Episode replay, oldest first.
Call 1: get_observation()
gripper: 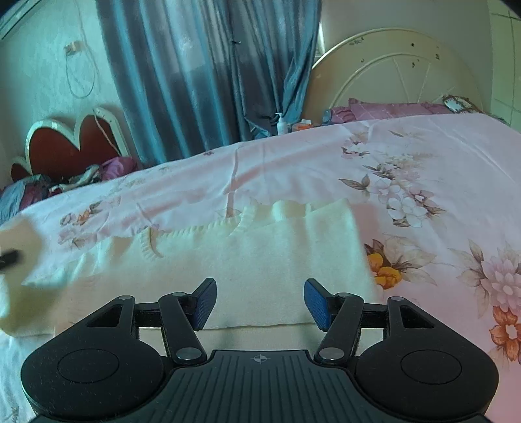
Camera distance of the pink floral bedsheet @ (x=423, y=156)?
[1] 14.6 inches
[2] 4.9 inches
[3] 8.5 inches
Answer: [1] 14.6 inches
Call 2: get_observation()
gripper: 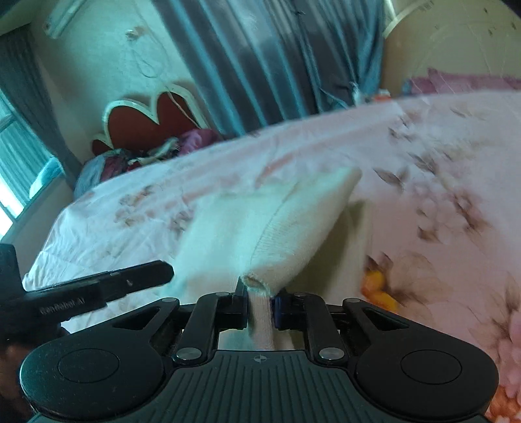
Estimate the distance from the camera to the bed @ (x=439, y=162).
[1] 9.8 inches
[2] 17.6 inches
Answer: [1] 9.8 inches
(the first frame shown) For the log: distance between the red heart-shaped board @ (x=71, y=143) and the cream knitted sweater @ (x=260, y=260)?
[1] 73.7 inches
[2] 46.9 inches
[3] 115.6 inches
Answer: [1] 73.7 inches
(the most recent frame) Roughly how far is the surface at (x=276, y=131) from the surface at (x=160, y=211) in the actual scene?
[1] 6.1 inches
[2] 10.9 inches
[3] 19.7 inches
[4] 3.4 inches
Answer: [2] 10.9 inches
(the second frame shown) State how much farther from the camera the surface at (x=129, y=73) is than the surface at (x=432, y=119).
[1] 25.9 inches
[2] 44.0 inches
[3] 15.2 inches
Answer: [2] 44.0 inches
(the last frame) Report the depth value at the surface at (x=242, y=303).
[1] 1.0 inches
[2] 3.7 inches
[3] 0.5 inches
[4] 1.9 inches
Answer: [2] 3.7 inches
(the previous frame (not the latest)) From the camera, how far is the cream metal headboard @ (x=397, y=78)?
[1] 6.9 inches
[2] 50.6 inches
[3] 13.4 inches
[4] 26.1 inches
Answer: [2] 50.6 inches
